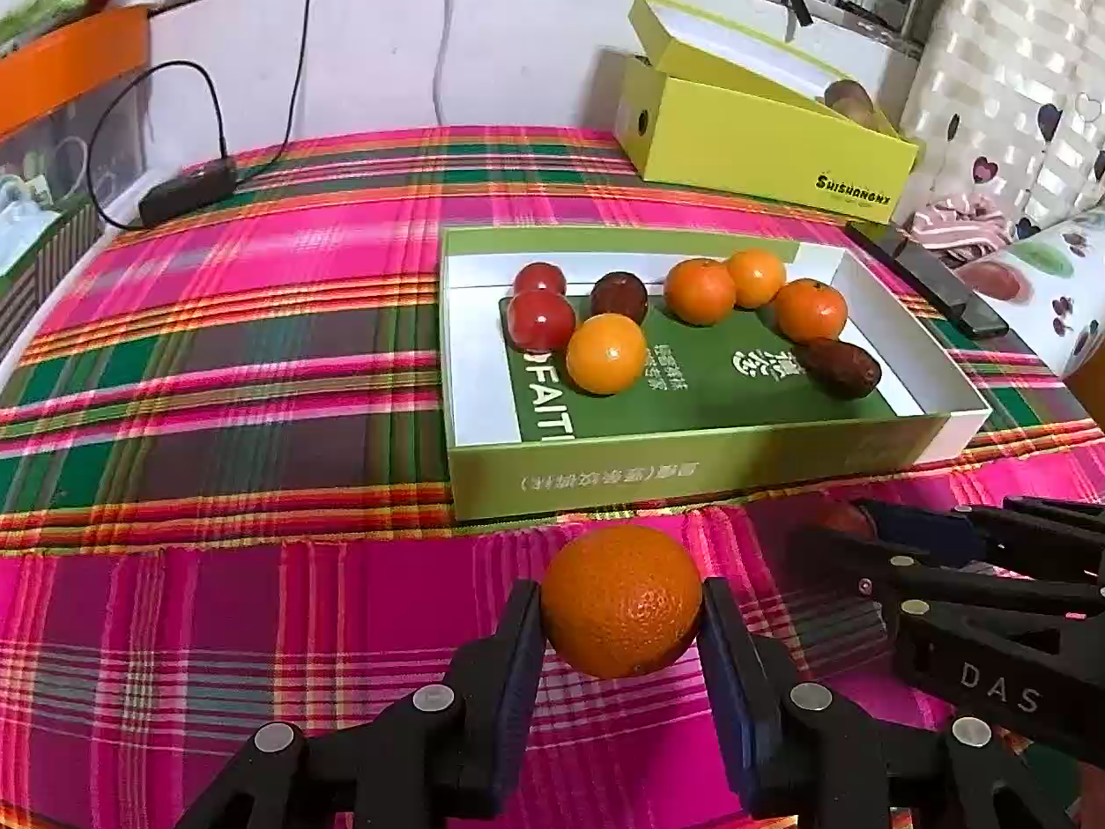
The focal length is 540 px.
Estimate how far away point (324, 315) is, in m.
0.240
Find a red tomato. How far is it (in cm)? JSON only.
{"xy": [538, 317], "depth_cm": 22.6}
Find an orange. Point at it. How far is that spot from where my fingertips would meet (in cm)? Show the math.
Where the fingertips would meet: pixel (618, 594), depth ≈ 13.1 cm
Orange: pixel (621, 592), depth ≈ 10.6 cm
Ahead = object depth - fingertip depth = 10.6 - 13.1 = -2.5 cm
Right of the fingertips ≈ 0.1 cm
Down from the fingertips ≈ -0.7 cm
Distance = sqrt(ahead^2 + right^2 + down^2) = sqrt((-2.5)^2 + 0.1^2 + (-0.7)^2) = 2.6 cm
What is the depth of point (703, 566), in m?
0.183
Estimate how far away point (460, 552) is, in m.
0.170
